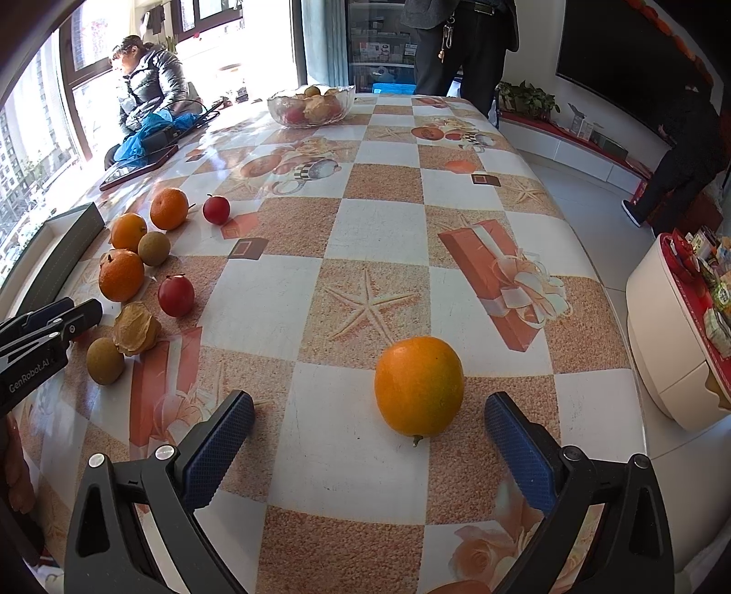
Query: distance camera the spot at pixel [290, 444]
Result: ~0.100 m
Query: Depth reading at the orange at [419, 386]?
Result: ~0.088 m
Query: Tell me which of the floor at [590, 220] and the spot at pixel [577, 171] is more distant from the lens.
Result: The spot at pixel [577, 171]
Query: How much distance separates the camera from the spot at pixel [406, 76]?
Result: ~1.272 m
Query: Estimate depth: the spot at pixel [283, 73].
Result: ~1.052 m
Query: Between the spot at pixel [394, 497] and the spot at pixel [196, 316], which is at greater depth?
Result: The spot at pixel [196, 316]
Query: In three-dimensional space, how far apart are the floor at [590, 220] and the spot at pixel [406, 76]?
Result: ~1.349 m
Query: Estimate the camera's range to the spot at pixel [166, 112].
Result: ~0.341 m
